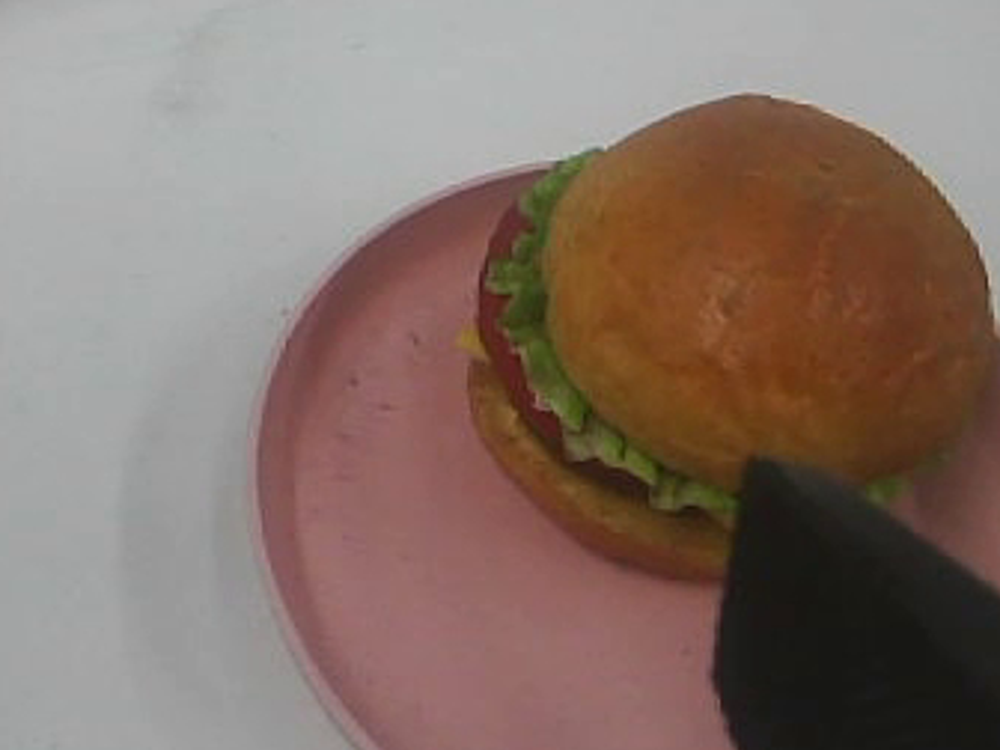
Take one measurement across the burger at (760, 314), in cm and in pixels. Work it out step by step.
True size ≈ 12.6 cm
Edge pixels: (484, 438), (962, 224)
Size in pixels = sqrt((962 - 484)^2 + (438 - 224)^2) = 524 px
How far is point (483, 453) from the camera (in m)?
0.406
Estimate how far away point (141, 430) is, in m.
0.422
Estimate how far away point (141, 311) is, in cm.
45.0
